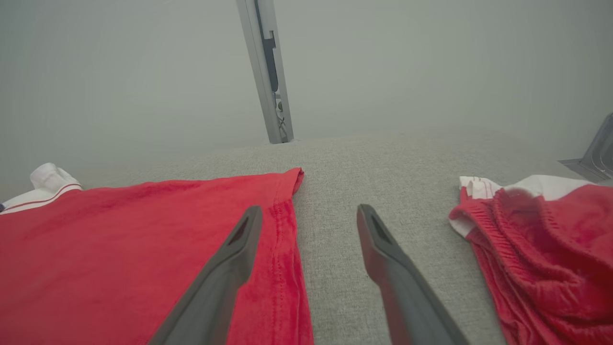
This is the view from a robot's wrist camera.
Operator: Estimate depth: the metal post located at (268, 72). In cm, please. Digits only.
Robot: 57.6
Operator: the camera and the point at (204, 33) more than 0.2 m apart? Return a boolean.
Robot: true
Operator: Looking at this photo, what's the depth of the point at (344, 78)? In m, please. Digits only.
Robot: 0.579
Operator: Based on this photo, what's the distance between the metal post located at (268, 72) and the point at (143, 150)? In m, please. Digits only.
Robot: 0.416
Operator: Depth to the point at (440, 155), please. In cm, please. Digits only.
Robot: 28.2
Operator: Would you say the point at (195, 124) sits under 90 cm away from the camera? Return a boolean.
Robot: true
